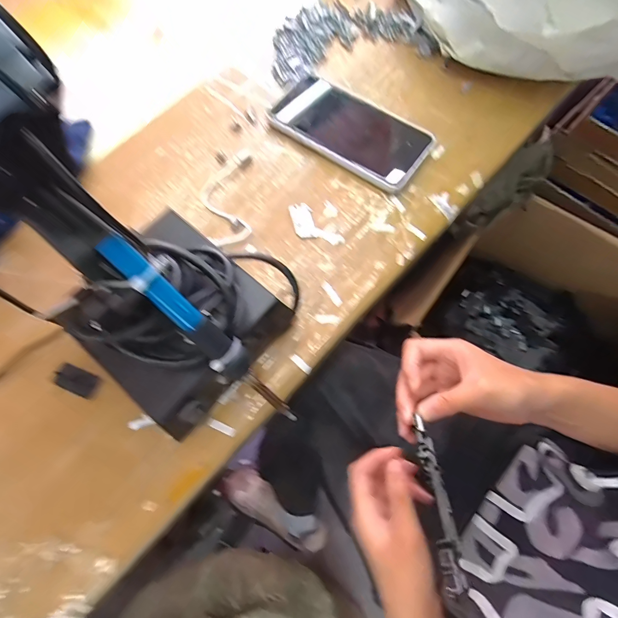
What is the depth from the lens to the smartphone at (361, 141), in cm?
37.3
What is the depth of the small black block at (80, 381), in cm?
30.1
